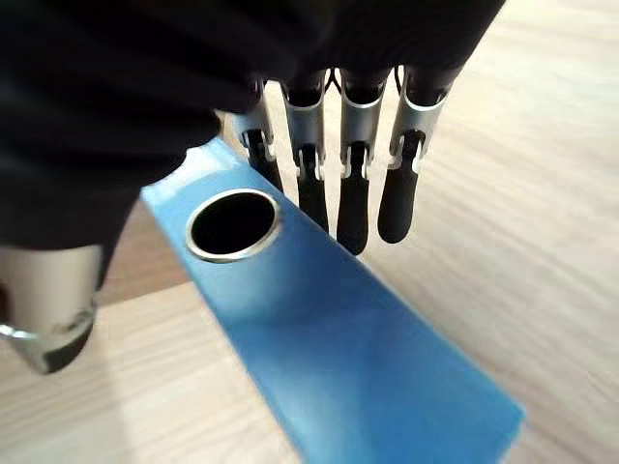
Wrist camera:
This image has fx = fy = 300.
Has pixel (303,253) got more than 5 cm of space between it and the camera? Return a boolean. True
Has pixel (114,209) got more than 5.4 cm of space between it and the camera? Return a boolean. True
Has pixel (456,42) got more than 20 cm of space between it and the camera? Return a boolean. False
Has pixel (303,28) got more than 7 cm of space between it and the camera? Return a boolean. False
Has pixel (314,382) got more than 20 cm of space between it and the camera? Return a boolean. False
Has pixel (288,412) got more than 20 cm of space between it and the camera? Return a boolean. False
